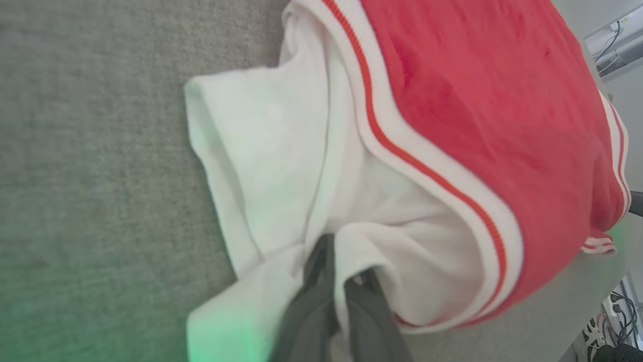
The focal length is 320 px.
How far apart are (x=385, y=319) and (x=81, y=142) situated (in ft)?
0.24

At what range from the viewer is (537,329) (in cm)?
16.6

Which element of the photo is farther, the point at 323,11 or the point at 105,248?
the point at 323,11

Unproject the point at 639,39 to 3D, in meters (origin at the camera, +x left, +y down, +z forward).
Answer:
(-1.077, -0.486, 0.998)

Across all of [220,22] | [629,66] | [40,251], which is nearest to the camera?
[40,251]

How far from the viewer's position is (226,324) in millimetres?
72

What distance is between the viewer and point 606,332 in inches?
33.58

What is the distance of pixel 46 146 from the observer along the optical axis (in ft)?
0.22

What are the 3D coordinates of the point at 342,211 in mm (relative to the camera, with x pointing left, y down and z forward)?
(-6, 9, 94)

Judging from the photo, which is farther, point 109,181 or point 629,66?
point 629,66

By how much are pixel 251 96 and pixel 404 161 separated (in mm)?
47

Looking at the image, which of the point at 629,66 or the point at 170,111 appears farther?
the point at 629,66

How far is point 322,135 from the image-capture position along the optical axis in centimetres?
9.5

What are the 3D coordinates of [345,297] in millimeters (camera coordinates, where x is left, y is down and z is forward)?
(-5, 26, 70)

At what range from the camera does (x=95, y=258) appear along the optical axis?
2.64 inches

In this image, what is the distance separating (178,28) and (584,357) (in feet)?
3.72

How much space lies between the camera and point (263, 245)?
8.3 centimetres

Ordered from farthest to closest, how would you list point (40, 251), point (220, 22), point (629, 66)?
1. point (629, 66)
2. point (220, 22)
3. point (40, 251)

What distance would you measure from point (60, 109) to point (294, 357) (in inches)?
2.70

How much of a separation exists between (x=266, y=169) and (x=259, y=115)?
1.4 cm

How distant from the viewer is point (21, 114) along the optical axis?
0.213ft

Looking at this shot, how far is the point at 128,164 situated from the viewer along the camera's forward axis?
7.3 cm

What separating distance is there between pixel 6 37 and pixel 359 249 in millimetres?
88
